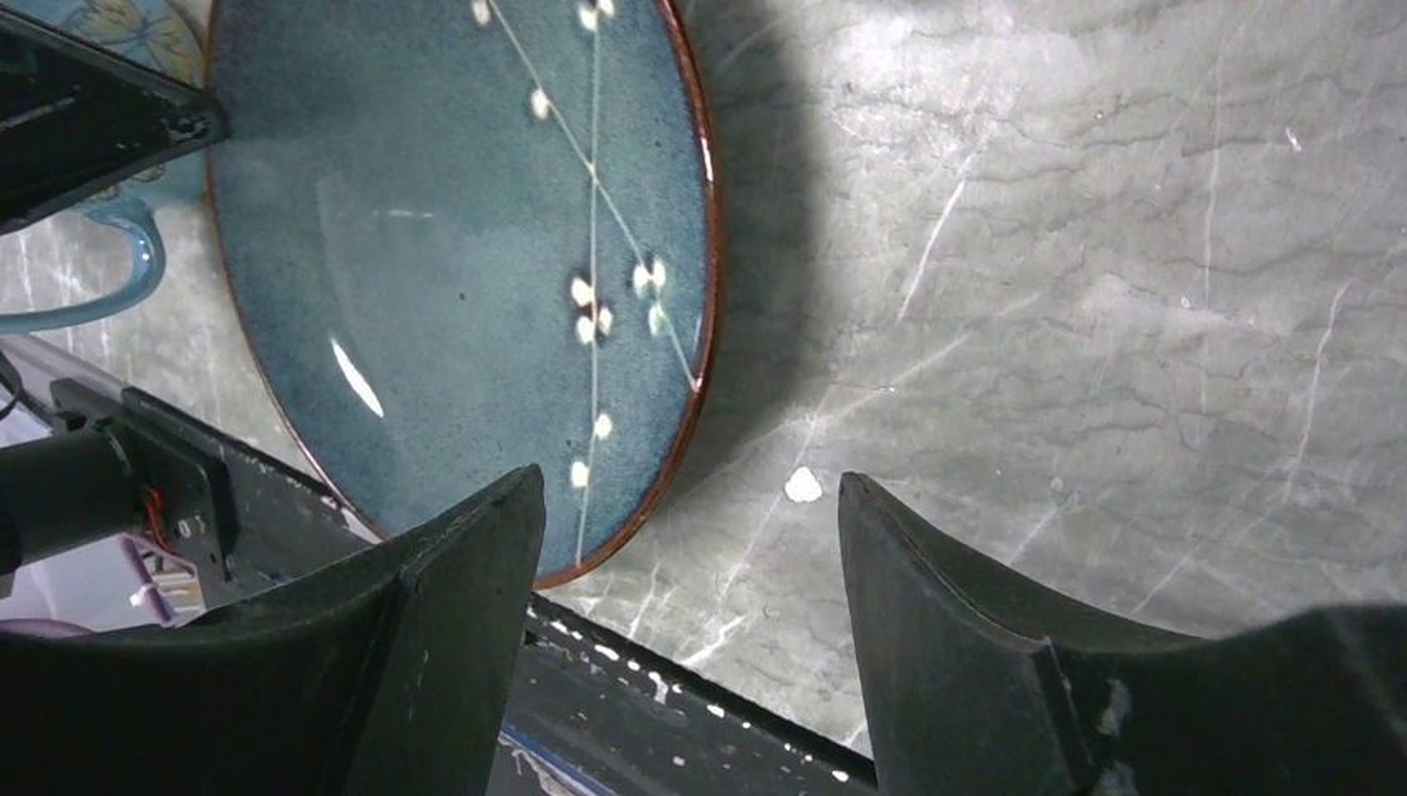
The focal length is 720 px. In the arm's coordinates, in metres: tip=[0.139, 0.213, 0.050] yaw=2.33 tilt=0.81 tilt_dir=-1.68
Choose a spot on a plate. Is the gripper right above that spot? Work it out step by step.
Plate: pixel (467, 191)
Going straight down, the gripper lands at: (784, 432)
Offset right in the picture: about -0.100 m
Offset up in the picture: about 0.059 m
Picture right, in the arm's axes = (cos(yaw), sin(yaw)) = (cos(2.33), sin(2.33)) = (-0.688, 0.725)
Picture up, in the arm's axes = (-sin(yaw), cos(yaw)) = (-0.725, -0.688)
Move = offset right * picture right + offset up * picture up = -0.100 * (-0.688, 0.725) + 0.059 * (-0.725, -0.688) = (0.026, -0.113) m
Target = tip + move = (0.139, 0.213) + (0.026, -0.113) = (0.165, 0.100) m
Distance to move = sqrt(0.026^2 + (-0.113)^2) = 0.116 m
Lined up (within 0.02 m)? 0.116 >= 0.02, so no
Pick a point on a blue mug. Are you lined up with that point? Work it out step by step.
Blue mug: pixel (163, 50)
Going straight down, the gripper lands at: (784, 432)
Offset right in the picture: about -0.243 m
Offset up in the picture: about 0.108 m
Picture right, in the arm's axes = (cos(yaw), sin(yaw)) = (cos(2.33), sin(2.33)) = (-0.688, 0.725)
Picture up, in the arm's axes = (-sin(yaw), cos(yaw)) = (-0.725, -0.688)
Move = offset right * picture right + offset up * picture up = -0.243 * (-0.688, 0.725) + 0.108 * (-0.725, -0.688) = (0.089, -0.250) m
Target = tip + move = (0.139, 0.213) + (0.089, -0.250) = (0.228, -0.037) m
Distance to move = sqrt(0.089^2 + (-0.250)^2) = 0.265 m
Lined up (within 0.02 m)? 0.265 >= 0.02, so no
